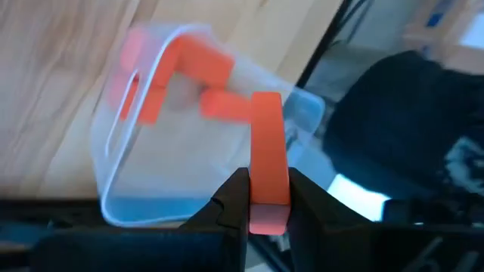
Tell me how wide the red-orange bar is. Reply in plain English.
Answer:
The breadth of the red-orange bar is about 1.3 cm.
